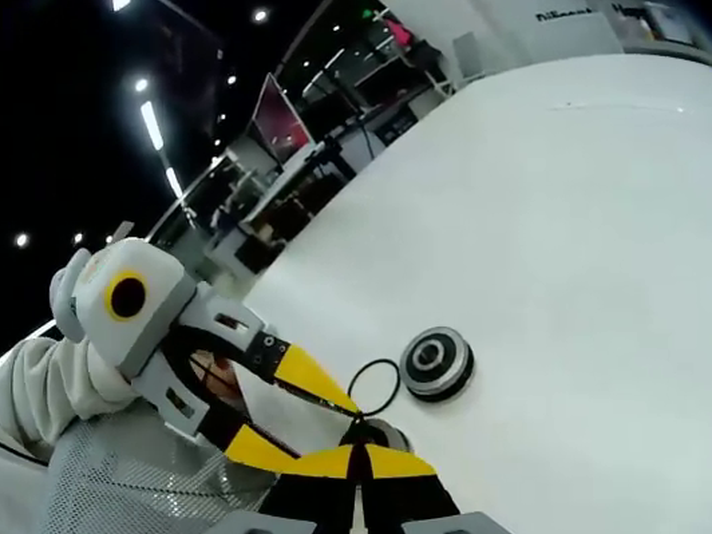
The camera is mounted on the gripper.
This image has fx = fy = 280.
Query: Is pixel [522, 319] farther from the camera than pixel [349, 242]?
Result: Nope
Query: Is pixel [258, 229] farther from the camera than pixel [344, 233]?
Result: Yep
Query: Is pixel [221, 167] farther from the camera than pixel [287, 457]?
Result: Yep
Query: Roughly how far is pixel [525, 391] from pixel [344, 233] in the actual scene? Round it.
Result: 35 centimetres
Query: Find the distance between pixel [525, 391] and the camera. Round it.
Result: 11 centimetres
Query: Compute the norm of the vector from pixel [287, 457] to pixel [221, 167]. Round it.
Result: 468 centimetres
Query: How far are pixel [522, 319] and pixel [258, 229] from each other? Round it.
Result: 388 centimetres
